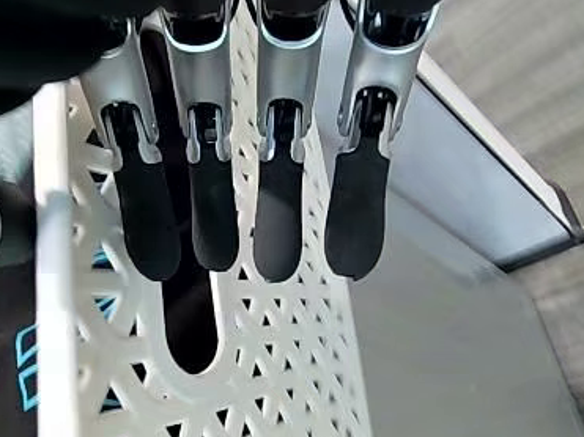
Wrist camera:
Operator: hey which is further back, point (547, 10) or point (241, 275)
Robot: point (547, 10)
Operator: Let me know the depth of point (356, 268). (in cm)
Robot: ~12.1 centimetres
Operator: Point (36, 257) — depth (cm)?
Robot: ~9.5 centimetres
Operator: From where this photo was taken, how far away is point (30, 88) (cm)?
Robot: ~6.2 centimetres
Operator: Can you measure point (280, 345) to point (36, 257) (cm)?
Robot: ~11.1 centimetres
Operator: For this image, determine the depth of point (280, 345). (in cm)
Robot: ~18.7 centimetres
